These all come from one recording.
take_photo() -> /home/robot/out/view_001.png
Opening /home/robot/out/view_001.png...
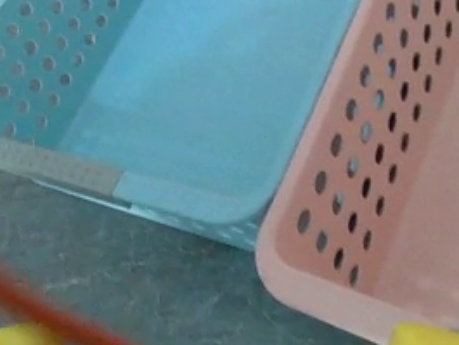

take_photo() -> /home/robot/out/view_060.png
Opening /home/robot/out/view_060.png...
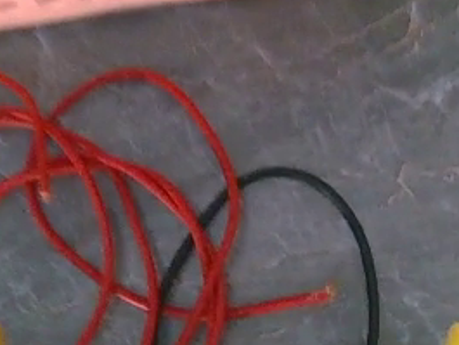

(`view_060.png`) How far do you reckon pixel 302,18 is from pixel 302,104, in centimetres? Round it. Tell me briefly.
3 cm
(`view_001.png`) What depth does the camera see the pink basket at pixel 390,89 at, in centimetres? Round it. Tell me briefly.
Roughly 26 cm from the viewpoint.
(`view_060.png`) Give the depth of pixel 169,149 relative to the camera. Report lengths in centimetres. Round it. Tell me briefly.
23 cm from the camera.
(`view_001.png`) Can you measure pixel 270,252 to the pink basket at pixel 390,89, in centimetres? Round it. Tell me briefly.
Best guess: 9 cm.
